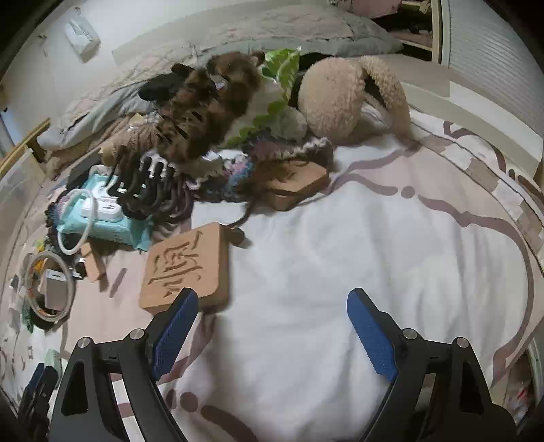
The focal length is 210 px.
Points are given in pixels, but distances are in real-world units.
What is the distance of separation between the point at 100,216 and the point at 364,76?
30.8 centimetres

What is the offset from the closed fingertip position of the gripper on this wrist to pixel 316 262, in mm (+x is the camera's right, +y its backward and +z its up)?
(26, -1, 18)

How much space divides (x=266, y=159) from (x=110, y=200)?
18.1 centimetres

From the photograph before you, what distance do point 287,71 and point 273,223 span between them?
0.233 m

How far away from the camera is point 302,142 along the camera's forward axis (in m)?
0.224

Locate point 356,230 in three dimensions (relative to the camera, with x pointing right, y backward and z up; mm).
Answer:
(56, -135, 3)

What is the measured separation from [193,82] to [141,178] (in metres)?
0.150

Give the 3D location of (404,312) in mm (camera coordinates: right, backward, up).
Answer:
(73, -95, -44)

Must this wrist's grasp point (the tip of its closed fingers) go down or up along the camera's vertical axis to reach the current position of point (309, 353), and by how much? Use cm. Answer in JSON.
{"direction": "down", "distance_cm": 2.6}

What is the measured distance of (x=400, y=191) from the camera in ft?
0.480

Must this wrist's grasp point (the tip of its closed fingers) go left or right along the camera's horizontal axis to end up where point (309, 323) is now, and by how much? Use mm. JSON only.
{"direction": "right", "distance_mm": 19}

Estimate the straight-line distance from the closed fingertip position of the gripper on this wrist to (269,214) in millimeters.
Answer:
65

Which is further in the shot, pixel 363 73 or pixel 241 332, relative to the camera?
pixel 363 73

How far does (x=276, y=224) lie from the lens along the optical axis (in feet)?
0.521

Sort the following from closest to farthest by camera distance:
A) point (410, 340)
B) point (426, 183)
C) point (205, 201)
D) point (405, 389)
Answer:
point (405, 389)
point (410, 340)
point (426, 183)
point (205, 201)

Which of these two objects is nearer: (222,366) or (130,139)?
(222,366)

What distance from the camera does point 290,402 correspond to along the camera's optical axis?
0.081 m

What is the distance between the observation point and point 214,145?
0.172 m

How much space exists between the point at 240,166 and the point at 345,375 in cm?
16.1

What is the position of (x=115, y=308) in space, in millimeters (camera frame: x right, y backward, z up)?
(-141, -138, -66)

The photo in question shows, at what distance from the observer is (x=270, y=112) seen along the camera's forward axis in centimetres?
20.3

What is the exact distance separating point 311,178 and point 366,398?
6.50 inches

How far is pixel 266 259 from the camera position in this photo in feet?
0.464

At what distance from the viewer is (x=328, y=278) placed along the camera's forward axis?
12.1cm

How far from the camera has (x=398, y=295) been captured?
0.102m

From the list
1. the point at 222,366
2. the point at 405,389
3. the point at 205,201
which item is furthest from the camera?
the point at 205,201

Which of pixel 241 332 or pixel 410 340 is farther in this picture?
pixel 241 332
